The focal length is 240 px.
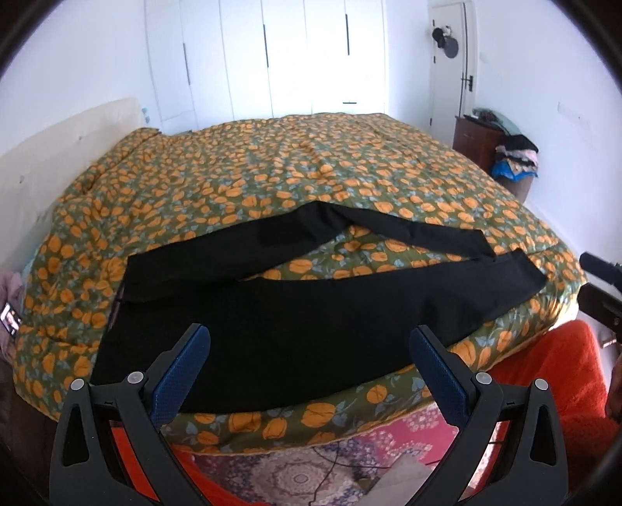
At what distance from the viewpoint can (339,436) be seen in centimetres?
24.2

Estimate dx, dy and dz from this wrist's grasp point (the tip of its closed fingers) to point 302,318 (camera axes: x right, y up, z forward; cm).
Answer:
(-0.9, -5.8, 22.7)

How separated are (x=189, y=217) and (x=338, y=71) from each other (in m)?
2.177

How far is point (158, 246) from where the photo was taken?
0.543m

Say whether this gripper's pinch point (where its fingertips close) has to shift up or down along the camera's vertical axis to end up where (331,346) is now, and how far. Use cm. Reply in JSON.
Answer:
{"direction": "down", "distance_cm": 9.0}

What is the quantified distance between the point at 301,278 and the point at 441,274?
26.3 cm

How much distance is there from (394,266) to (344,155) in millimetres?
596

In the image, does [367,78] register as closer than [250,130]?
No

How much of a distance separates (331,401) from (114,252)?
0.677 meters

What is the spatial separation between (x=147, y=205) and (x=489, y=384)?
3.083ft

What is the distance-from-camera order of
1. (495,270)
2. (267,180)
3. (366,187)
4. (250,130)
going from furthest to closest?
(250,130), (267,180), (366,187), (495,270)

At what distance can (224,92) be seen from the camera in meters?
1.820

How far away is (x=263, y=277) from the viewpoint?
41.2 cm

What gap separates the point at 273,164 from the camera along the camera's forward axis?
83.2 centimetres

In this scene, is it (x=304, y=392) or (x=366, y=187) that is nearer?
(x=304, y=392)

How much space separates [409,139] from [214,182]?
94.6 centimetres

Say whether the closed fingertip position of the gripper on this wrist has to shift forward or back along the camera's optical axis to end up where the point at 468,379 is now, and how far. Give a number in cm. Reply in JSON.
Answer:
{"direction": "back", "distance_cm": 6.8}

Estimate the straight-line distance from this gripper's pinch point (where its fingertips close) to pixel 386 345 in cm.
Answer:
23.0

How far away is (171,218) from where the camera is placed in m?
0.630

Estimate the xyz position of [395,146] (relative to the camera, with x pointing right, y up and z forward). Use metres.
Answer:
(0.397, 0.501, 0.951)

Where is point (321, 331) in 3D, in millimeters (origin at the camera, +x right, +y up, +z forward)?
(19, -107, 339)

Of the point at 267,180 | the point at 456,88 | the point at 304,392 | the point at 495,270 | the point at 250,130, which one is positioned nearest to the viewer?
the point at 304,392

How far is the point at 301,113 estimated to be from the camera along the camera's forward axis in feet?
6.871

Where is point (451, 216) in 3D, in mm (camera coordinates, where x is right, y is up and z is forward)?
(383, 109, 551)

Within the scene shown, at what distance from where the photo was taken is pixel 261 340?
1.097 ft

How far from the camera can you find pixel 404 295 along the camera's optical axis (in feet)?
1.221

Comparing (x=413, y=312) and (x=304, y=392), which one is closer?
(x=304, y=392)
